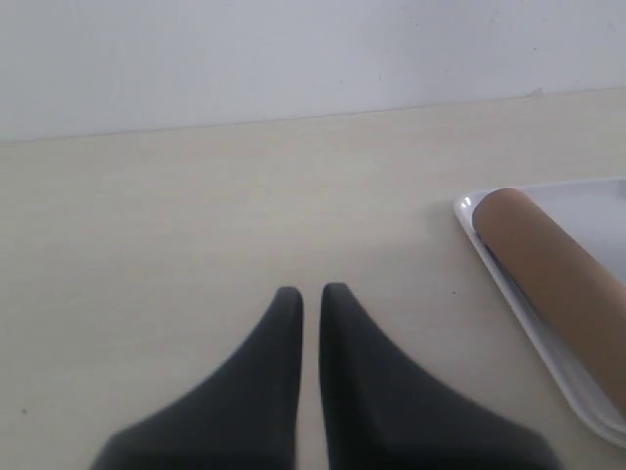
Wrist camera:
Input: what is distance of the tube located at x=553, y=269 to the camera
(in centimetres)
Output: That's 33.4 centimetres.
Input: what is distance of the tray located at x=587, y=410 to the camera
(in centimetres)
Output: That's 28.7 centimetres.
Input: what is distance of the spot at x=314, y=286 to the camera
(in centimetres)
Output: That's 38.7 centimetres.
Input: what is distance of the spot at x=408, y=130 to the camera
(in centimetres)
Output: That's 62.2 centimetres.
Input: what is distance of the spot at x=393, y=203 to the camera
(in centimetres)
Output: That's 48.2 centimetres.
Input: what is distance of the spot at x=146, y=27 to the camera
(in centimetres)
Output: That's 58.7 centimetres.
